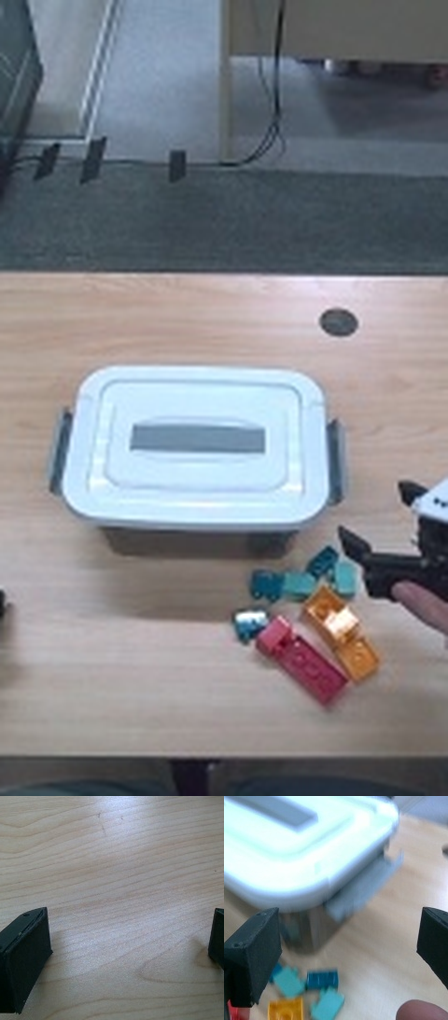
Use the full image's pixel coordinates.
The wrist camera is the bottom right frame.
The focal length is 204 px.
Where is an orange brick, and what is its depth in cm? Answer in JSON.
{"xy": [286, 1010], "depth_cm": 18.3}
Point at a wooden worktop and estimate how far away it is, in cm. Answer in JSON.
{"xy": [424, 889], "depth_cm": 31.1}
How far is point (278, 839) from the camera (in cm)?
17.2
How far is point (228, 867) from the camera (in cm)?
14.8
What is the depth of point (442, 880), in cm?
32.4
